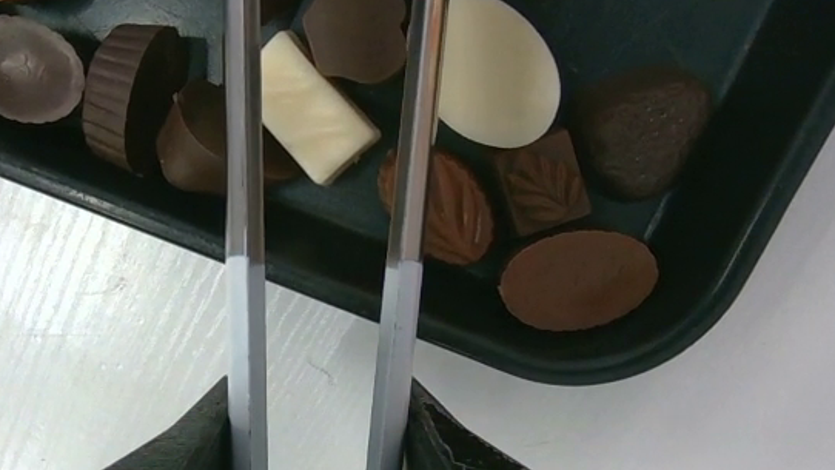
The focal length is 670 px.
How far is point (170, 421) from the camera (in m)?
0.202
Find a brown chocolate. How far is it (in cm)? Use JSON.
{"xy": [580, 278], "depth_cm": 15.8}
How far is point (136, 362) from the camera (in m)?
0.198
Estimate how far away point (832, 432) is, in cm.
17.7
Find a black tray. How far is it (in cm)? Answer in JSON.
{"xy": [766, 13], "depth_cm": 15.3}
